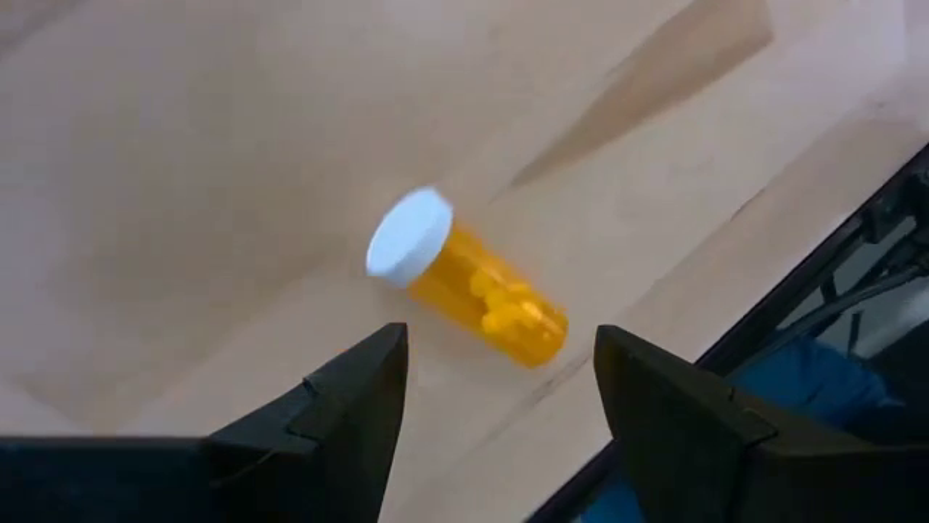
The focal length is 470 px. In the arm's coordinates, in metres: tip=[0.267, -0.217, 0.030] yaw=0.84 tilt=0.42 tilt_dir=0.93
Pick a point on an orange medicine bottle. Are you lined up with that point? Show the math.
Orange medicine bottle: pixel (479, 297)
Spot straight below the gripper: (464, 306)
Offset right in the picture ≈ 0.004 m
Offset up in the picture ≈ 0.003 m
Picture right, in the arm's axes = (cos(yaw), sin(yaw)) = (cos(0.84), sin(0.84)) = (0.667, 0.745)
Picture up, in the arm's axes = (-sin(yaw), cos(yaw)) = (-0.745, 0.667)
Move = offset right × picture right + offset up × picture up = 0.004 × (0.667, 0.745) + 0.003 × (-0.745, 0.667) = (0.000, 0.005) m
Goal = tip + move = (0.267, -0.217) + (0.000, 0.005) = (0.267, -0.212) m
Distance to move = √(0.000² + 0.005²) = 0.005 m
Lined up (within 0.02 m)? 0.005 < 0.02, so yes
